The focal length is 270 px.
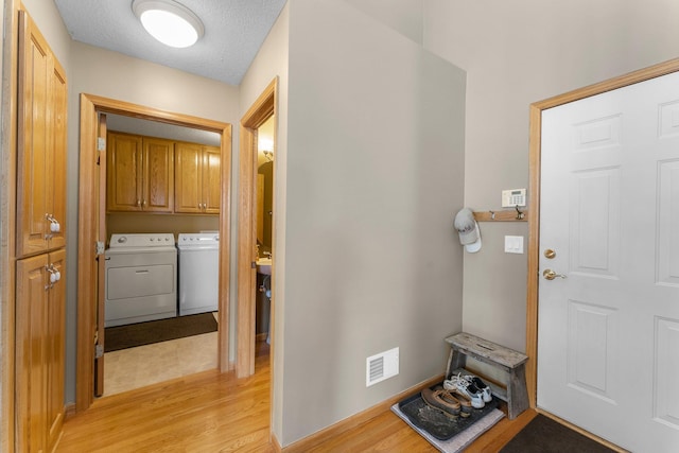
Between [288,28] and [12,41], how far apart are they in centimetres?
107

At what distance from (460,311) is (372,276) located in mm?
1004

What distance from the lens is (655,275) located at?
1344mm

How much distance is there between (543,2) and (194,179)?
4036 mm

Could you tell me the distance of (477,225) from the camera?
6.77 ft

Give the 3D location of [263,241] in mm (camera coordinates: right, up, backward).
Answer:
(-948, -186, -3314)

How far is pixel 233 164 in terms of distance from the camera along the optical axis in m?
2.25

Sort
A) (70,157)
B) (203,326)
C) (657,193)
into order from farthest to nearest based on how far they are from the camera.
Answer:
(203,326) > (70,157) > (657,193)

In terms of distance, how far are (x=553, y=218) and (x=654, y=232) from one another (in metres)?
0.42

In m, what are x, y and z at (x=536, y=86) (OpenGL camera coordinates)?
(1.29, 0.92, -1.74)

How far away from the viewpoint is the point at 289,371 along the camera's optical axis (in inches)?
54.6

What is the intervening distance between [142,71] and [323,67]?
1423 mm

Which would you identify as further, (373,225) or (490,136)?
(490,136)

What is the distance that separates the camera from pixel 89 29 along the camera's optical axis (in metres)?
1.62

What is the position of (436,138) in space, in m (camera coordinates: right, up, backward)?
(0.73, 0.66, -2.00)

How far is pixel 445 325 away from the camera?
2.08m

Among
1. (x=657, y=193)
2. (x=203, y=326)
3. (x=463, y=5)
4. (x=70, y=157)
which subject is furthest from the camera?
(x=203, y=326)

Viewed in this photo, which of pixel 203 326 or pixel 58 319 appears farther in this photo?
pixel 203 326

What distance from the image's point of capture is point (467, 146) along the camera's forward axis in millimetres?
2146

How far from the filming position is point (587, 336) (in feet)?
5.11

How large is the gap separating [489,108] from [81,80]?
2.84 meters

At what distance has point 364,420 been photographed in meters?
1.65

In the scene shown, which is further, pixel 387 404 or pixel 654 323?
pixel 387 404
